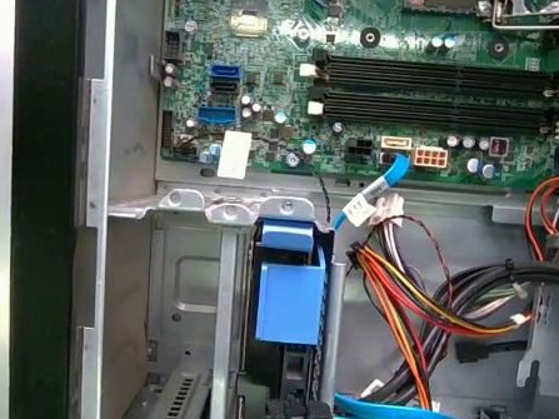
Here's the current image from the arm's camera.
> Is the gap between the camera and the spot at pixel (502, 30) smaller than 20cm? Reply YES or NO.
NO
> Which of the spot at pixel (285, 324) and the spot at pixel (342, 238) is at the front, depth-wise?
spot at pixel (285, 324)
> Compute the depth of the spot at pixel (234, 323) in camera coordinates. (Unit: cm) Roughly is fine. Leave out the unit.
17
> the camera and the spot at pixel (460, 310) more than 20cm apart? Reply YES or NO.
YES
